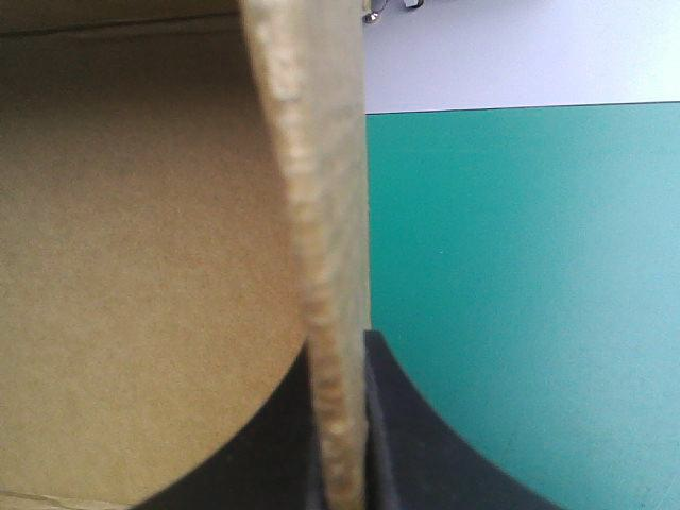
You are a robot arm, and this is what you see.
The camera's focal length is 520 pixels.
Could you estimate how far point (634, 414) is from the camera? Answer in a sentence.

From where the picture was taken, point (634, 414) is about 32.9 centimeters away.

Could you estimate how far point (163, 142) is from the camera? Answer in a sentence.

From where the picture was taken, point (163, 142) is about 18.3 centimeters away.

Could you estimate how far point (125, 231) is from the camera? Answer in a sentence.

From where the picture was taken, point (125, 231) is about 19.2 centimeters away.

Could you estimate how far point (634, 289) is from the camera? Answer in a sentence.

From where the picture was taken, point (634, 289) is about 36.8 centimeters away.

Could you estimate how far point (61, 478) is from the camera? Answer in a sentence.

From where the picture was taken, point (61, 478) is about 22.0 centimeters away.

